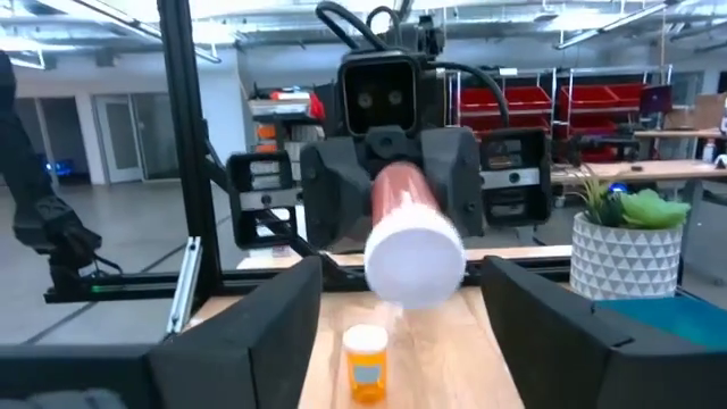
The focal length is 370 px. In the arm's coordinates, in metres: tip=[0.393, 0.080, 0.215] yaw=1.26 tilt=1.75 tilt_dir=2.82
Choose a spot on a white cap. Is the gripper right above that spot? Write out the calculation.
White cap: at (415, 264)
Spot straight below the gripper: (401, 268)
Error right in the image ≈ 0.003 m
Error up in the image ≈ -0.015 m
Image right, in the arm's axes = (cos(yaw), sin(yaw)) = (cos(1.26), sin(1.26)) = (0.306, 0.952)
Image up, in the arm's axes = (-sin(yaw), cos(yaw)) = (-0.952, 0.306)
Move = error right × image right + error up × image up = 0.003 × (0.306, 0.952) + (-0.015) × (-0.952, 0.306) = (0.015, -0.002) m
Goal = tip + move = (0.393, 0.080) + (0.015, -0.002) = (0.408, 0.078) m
Distance to move = √(0.015² + (-0.002)²) = 0.015 m
Lined up (within 0.02 m)? 0.015 < 0.02, so yes
